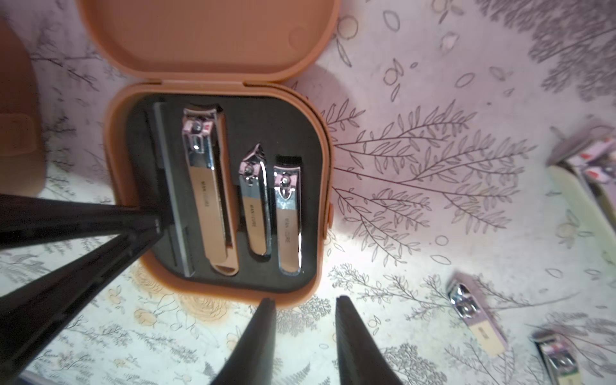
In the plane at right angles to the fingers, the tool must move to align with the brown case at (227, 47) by 3 centimeters to the left and 10 centimeters up.
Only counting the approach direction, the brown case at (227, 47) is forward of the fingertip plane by 5 centimeters.
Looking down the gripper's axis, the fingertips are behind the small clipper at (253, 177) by 3 centimeters.
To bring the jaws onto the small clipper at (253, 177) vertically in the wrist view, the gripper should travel 5 centimeters up.
